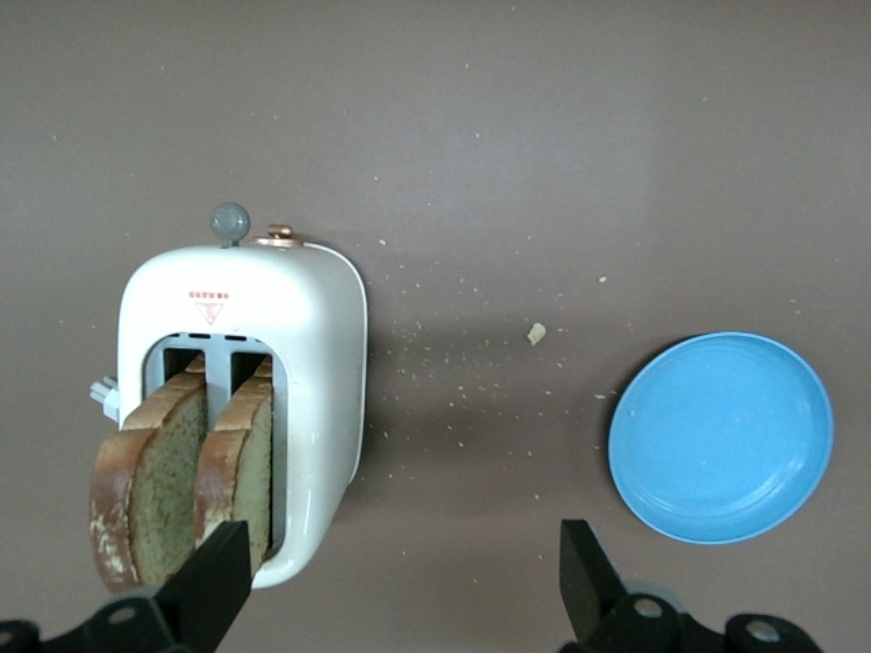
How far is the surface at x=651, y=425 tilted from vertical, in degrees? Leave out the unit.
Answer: 88
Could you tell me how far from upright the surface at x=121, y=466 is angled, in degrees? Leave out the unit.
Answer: 54
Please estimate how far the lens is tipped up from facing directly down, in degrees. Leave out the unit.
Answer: 9
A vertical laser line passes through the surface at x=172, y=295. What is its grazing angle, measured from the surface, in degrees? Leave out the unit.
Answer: 88
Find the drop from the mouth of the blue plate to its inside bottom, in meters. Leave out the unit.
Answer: 0.017
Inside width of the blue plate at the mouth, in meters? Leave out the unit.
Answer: 0.185
